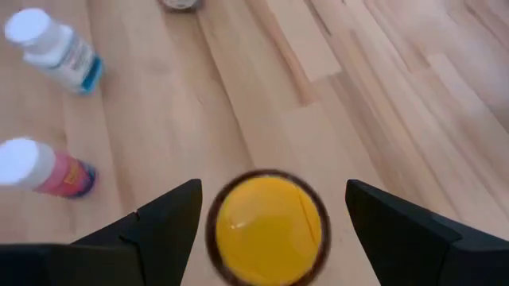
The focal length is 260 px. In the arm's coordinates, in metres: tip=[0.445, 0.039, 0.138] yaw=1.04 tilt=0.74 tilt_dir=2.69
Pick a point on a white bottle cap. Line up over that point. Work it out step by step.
White bottle cap: at (27, 156)
Spot straight below the gripper: (277, 193)
Error right in the picture ≈ -0.187 m
Error up in the picture ≈ 0.041 m
Picture right, in the arm's axes = (cos(yaw), sin(yaw)) = (cos(1.04), sin(1.04)) = (0.506, 0.862)
Picture up, in the arm's axes = (-sin(yaw), cos(yaw)) = (-0.862, 0.506)
Move = error right · picture right + error up · picture up = -0.187 · (0.506, 0.862) + 0.041 · (-0.862, 0.506) = (-0.130, -0.140) m
Goal = tip + move = (0.445, 0.039) + (-0.130, -0.140) = (0.315, -0.101) m
Distance to move = √((-0.130)² + (-0.140)²) = 0.191 m
Lined up before the move (within 0.02 m)? 0.191 ≥ 0.02, so no
